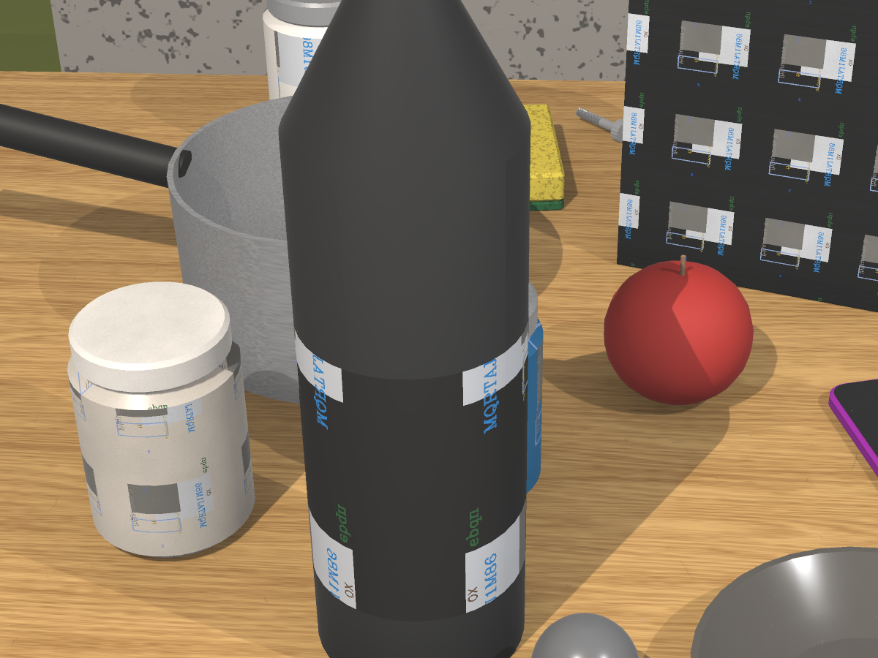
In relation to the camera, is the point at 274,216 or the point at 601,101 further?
the point at 601,101

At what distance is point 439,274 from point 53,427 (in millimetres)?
333

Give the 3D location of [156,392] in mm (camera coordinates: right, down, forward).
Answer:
(-118, 26, 690)

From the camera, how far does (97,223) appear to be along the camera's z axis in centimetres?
99.7

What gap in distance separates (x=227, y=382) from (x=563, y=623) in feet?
0.583

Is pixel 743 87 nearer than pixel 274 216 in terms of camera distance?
Yes

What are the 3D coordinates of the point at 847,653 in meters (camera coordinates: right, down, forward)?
(0.167, 0.133, 0.676)

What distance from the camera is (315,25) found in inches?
38.59

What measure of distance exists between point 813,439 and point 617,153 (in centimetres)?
31.2

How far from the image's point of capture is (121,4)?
1.366 metres

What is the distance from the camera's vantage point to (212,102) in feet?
3.722

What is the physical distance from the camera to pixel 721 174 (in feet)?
2.916

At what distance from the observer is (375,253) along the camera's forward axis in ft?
1.822

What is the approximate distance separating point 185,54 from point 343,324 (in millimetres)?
860

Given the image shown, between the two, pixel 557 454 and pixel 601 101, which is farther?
pixel 601 101

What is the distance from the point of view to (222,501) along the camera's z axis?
73.0 cm

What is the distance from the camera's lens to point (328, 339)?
58.5 centimetres
